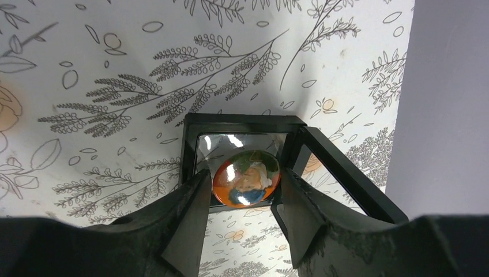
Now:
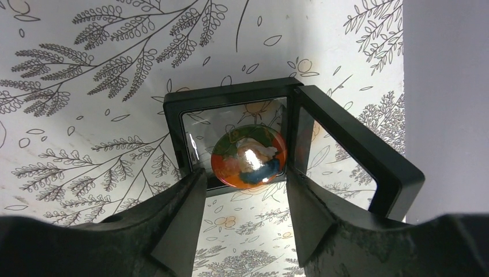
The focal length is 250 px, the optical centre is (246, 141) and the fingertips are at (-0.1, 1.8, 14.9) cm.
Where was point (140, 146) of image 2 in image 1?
[178, 167]
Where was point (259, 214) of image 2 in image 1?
[264, 228]
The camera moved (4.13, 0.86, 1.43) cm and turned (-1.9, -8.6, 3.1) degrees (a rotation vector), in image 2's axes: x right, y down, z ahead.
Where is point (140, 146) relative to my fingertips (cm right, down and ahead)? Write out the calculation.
Match in image 1: (178, 167)
Lens distortion: small
Without the rotation = (178, 167) rotated by (1.9, 8.6, -3.1) degrees = (218, 161)
Shift in x = 218 − 140 = 78 px
Pixels from centre = 218 − 246 = -28 px
Depth = (focal length × move right − pixels from centre × move ahead) ÷ shift = (250 × 4.13 − (-28) × 1.43) ÷ 78 = (1032.5 − (-40.04)) ÷ 78 = 1072.54 ÷ 78 = 13.8 cm
Right of the camera = (x − centre x) × depth ÷ focal length = (140 − 246) × 13.8 ÷ 250 = -5.9 cm
Down from the camera = (y − centre y) × depth ÷ focal length = (146 − 141) × 13.8 ÷ 250 = 0.3 cm
Offset = (right, down, depth) − fingertips = (-5.9, 0.3, 13.8) − (-0.1, 1.8, 14.9) = (-5.8, -1.5, -1.1) cm
Between the fingers? no
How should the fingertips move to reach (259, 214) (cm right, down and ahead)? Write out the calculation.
Match in image 1: (264, 228)
Lens distortion: small
Without the rotation = (264, 228) rotated by (1.9, 8.6, -3.1) degrees = (307, 219)
Shift in x = 307 − 259 = 48 px
Pixels from centre = 307 − 246 = 61 px
Depth = (focal length × move right − pixels from centre × move ahead) ÷ shift = (250 × 4.13 − 61 × 1.43) ÷ 48 = (1032.5 − 87.23) ÷ 48 = 945.27 ÷ 48 = 19.7 cm
Right of the camera = (x − centre x) × depth ÷ focal length = (259 − 246) × 19.7 ÷ 250 = 1.0 cm
Down from the camera = (y − centre y) × depth ÷ focal length = (214 − 141) × 19.7 ÷ 250 = 5.8 cm
Offset = (right, down, depth) − fingertips = (1.0, 5.8, 19.7) − (-0.1, 1.8, 14.9) = (1.1, 4.0, 4.8) cm
Between the fingers? no
